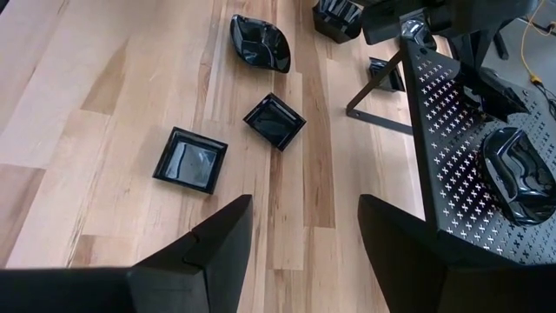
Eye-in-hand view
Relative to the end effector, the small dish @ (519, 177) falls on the right.
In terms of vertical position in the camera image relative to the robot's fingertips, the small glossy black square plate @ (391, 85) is further up.
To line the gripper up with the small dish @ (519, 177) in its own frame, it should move 199 mm right and 48 mm down.
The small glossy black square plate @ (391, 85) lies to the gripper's right.
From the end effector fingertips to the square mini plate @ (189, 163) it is 222 mm.
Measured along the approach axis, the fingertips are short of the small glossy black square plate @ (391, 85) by 394 mm.
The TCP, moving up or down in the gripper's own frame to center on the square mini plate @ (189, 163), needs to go 57 mm down.
